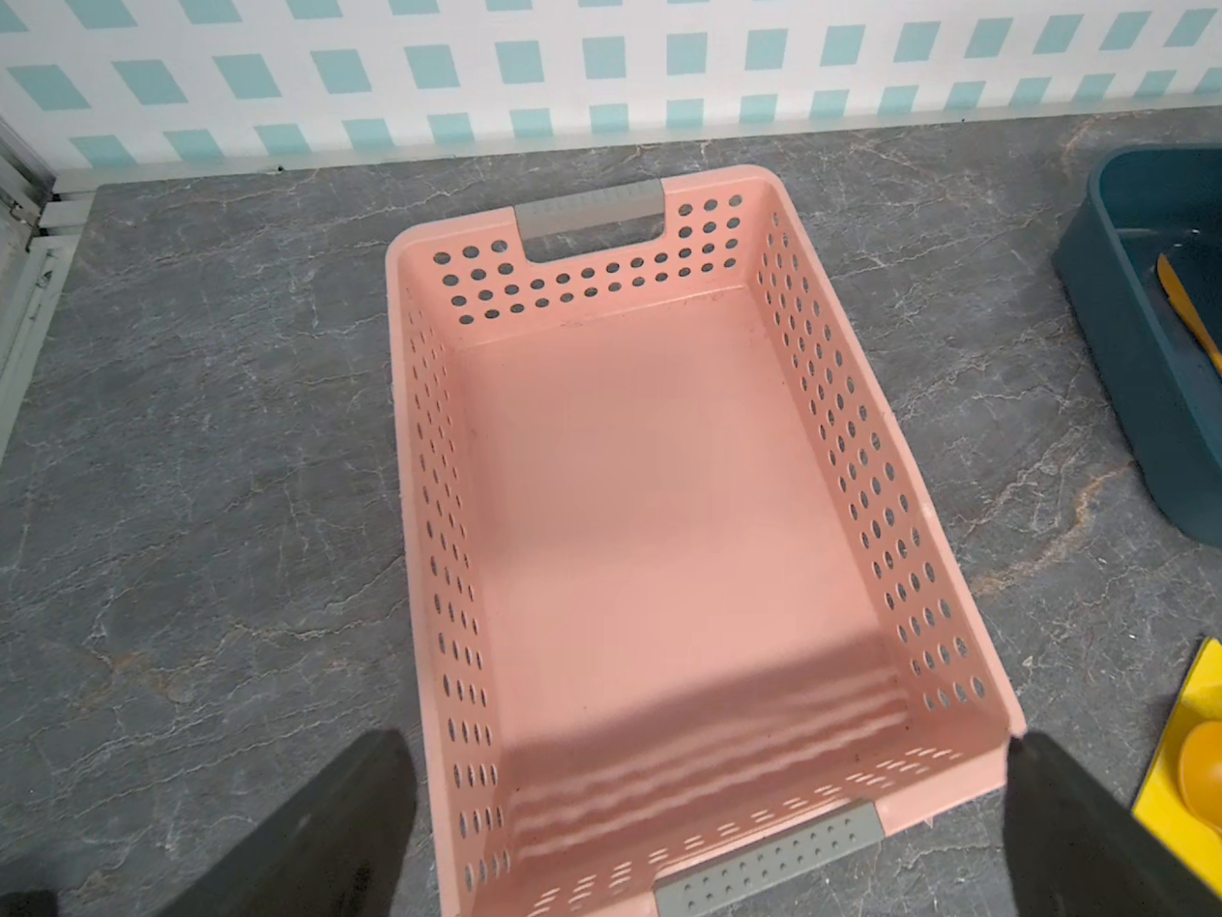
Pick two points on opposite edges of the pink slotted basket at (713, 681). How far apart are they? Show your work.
Real size: about 29.9 cm
Opposite edges: (494, 210), (757, 889)
Size in pixels = sqrt((757 - 494)^2 + (889 - 210)^2) = 728 px
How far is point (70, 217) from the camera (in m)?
0.44
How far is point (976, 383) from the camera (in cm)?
40.9
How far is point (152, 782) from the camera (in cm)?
28.6
